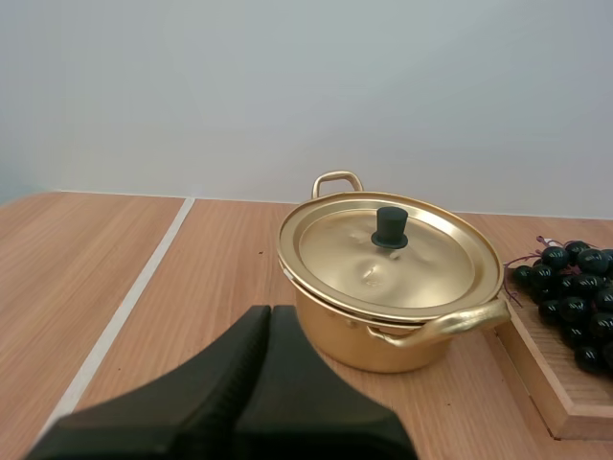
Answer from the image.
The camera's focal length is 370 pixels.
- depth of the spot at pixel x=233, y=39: 39.6 centimeters
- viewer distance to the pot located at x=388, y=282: 25.0 centimeters
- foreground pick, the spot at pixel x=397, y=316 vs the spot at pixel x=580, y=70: the spot at pixel x=397, y=316
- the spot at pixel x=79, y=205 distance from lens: 46.2 centimeters
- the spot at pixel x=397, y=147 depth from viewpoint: 45.9 centimeters
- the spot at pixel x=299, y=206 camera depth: 32.9 centimeters
